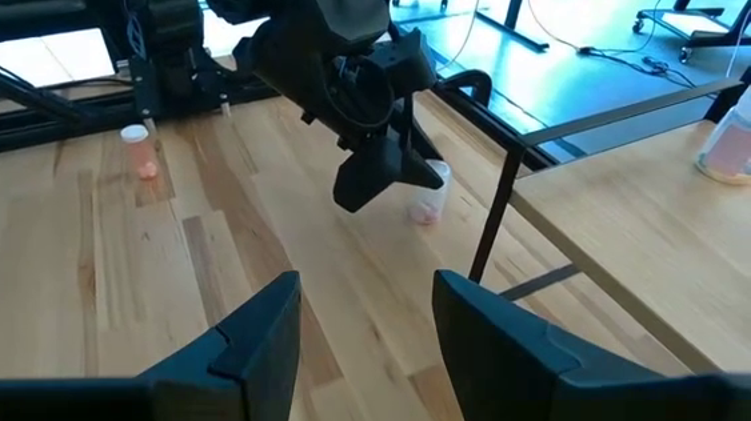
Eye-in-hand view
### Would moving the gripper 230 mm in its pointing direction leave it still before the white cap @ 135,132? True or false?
true

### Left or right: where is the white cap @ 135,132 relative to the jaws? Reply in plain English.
To reach the white cap @ 135,132, the hand has to go left.

